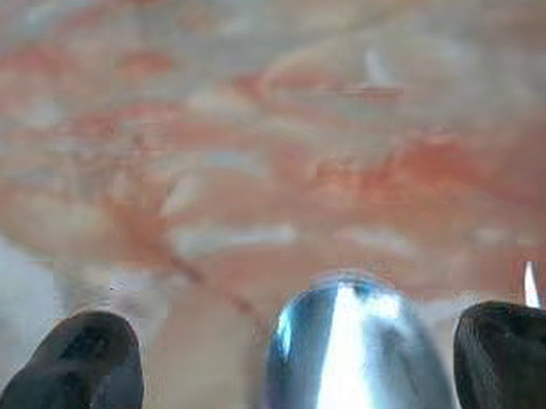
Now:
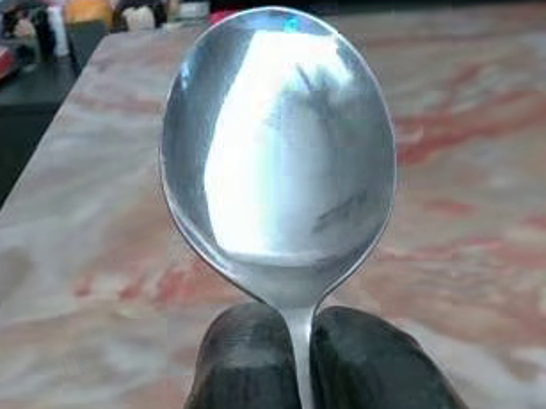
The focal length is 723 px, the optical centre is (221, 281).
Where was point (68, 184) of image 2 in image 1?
out of view
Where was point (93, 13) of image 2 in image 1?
out of view
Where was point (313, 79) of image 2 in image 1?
moved
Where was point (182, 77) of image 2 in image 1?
moved
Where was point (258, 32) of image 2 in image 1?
moved
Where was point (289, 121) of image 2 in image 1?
moved
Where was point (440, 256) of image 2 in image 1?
[89, 131]
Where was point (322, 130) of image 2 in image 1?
moved
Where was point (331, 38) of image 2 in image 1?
moved
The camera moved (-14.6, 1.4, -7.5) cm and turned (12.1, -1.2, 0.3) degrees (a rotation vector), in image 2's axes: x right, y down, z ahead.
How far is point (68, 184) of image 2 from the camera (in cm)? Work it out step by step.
Match in image 1: out of view, so can't triangulate
Depth ≈ 45.0 cm
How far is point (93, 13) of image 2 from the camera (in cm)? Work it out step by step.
Match in image 1: out of view, so can't triangulate
Depth ≈ 135.2 cm
